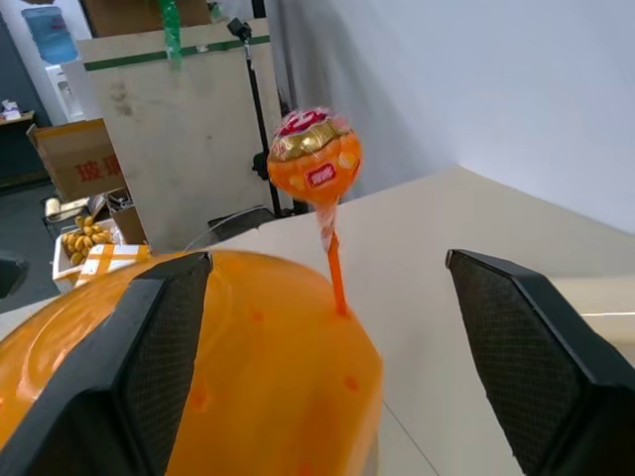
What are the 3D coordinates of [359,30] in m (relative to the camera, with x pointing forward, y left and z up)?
(0.898, -0.110, 0.475)

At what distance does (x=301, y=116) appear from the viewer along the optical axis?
133 millimetres

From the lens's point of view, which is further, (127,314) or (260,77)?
(260,77)

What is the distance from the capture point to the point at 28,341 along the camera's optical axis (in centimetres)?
15.1

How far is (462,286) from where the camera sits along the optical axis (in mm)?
99

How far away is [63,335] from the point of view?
14.8 centimetres

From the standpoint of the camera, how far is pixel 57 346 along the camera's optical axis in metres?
0.143

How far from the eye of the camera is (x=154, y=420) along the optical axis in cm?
6.6

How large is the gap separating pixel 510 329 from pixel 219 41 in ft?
3.106

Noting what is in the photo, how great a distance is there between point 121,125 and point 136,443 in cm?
96.9

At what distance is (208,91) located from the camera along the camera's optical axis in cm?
91.2

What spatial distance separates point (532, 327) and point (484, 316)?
18 millimetres

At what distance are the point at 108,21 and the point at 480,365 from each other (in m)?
1.018

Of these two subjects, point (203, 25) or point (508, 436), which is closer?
point (508, 436)

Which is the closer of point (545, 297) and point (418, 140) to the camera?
point (545, 297)

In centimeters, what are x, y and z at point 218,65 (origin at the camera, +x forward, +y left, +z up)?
(89.3, 21.3, 39.0)

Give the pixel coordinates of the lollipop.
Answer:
(316, 160)

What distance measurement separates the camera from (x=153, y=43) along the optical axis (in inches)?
32.95
